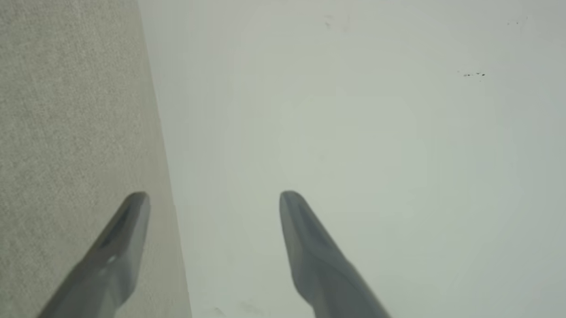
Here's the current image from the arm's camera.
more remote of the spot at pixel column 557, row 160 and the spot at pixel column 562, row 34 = The spot at pixel column 557, row 160
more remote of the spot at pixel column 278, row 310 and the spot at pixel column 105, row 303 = The spot at pixel column 278, row 310
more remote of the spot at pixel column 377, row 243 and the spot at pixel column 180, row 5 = The spot at pixel column 377, row 243
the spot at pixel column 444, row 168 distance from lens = 28.8in
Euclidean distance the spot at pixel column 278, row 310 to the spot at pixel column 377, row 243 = 13.4in
